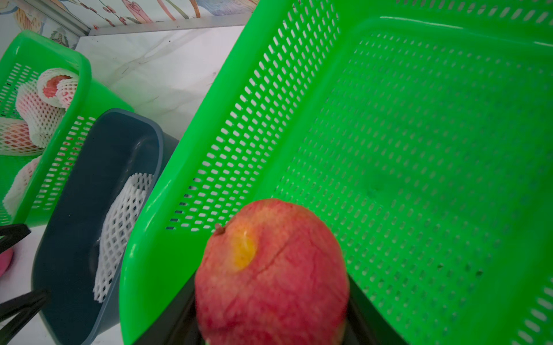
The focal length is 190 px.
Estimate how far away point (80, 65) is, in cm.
25.4
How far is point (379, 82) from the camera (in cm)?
19.3
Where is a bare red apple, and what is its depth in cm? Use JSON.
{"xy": [273, 283], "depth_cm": 5.7}
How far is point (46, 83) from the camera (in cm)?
34.0
